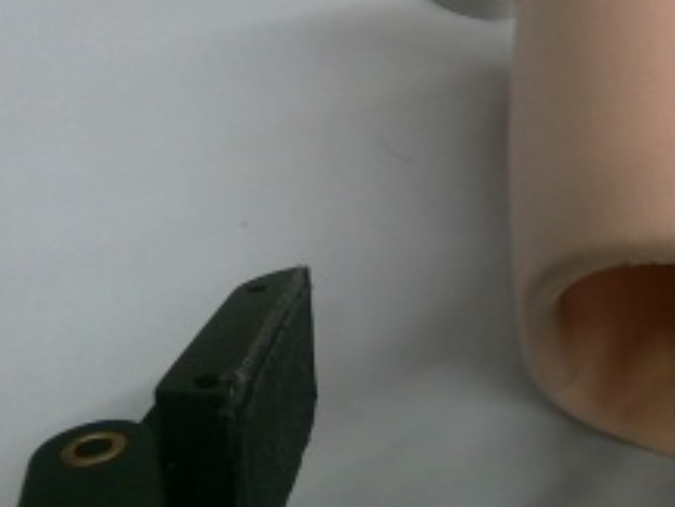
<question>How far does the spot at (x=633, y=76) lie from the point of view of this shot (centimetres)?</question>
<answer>The spot at (x=633, y=76) is at a depth of 8.3 cm.</answer>
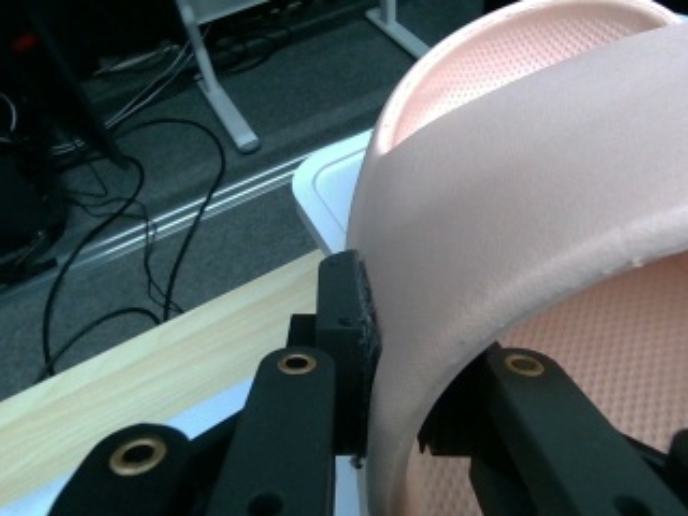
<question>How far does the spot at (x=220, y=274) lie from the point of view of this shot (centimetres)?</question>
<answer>The spot at (x=220, y=274) is at a depth of 124.6 cm.</answer>
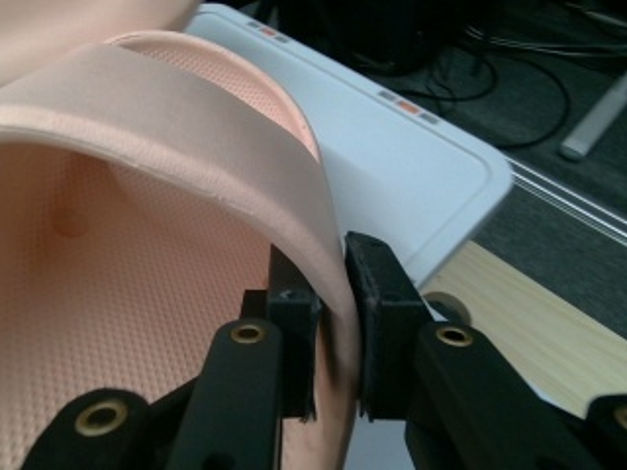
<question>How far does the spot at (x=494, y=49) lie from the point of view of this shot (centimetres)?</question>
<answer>The spot at (x=494, y=49) is at a depth of 166.6 cm.</answer>
